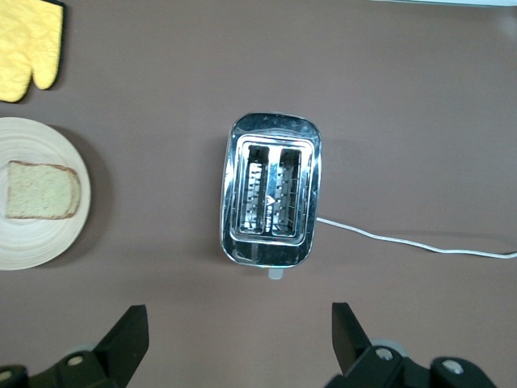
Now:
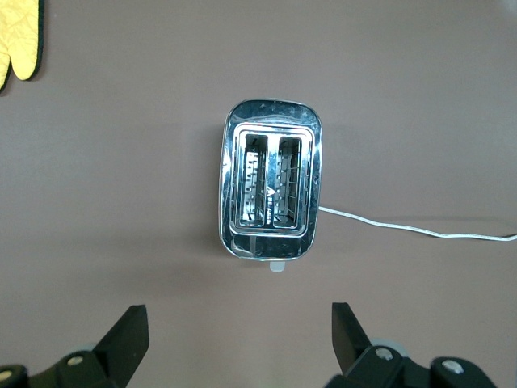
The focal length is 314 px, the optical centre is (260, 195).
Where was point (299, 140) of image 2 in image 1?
[299, 152]
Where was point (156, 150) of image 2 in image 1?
[163, 159]
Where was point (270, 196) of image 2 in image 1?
[269, 205]
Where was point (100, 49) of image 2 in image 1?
[115, 62]
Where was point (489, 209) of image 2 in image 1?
[487, 226]
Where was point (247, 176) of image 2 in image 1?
[250, 186]
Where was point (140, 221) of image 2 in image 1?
[146, 227]
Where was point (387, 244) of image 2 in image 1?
[385, 257]
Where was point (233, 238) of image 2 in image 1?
[233, 244]
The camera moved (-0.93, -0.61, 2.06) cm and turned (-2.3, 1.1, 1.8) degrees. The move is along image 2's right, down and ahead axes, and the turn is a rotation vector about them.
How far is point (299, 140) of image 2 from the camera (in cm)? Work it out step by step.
Match in image 1: (299, 152)
Lens distortion: small
Without the rotation = (299, 152) rotated by (2.3, -1.1, -1.8) degrees = (292, 138)
Shift in x = 292 - 299 = -7 px, too small to triangulate
Depth: about 48.6 cm
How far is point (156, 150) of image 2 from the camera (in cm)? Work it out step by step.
Match in image 1: (163, 159)
Lens distortion: small
Without the rotation = (163, 159) rotated by (2.3, -1.1, -1.8) degrees = (155, 149)
Shift in x = 155 - 156 = -1 px, too small to triangulate
Depth: about 63.9 cm
